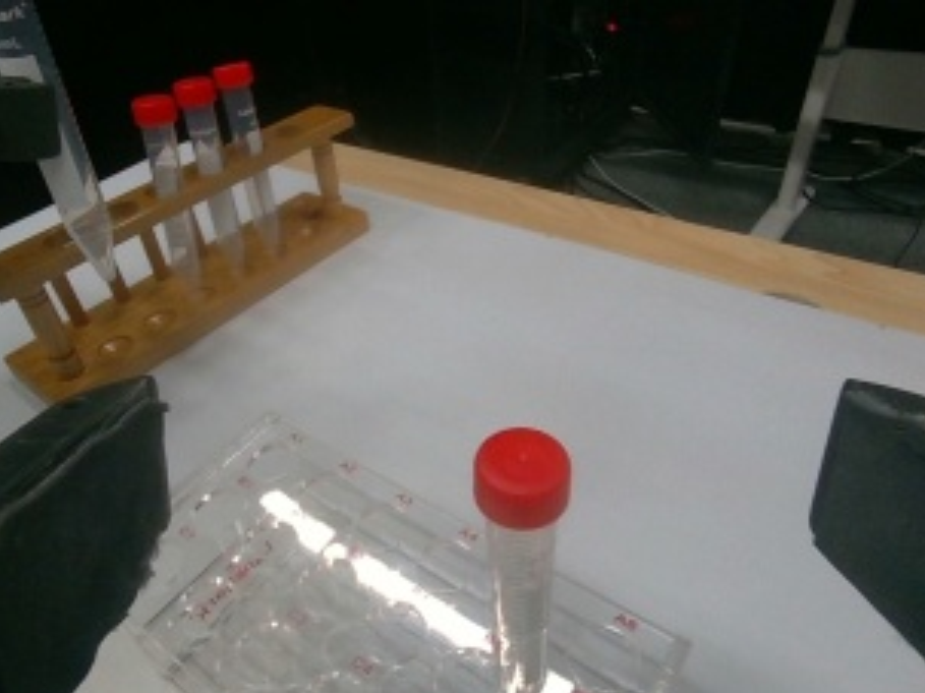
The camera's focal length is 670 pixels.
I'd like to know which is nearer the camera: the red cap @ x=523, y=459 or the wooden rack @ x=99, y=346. the red cap
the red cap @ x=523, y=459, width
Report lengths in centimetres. 2.0 cm
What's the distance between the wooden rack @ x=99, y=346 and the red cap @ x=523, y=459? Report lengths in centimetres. 31.6 cm
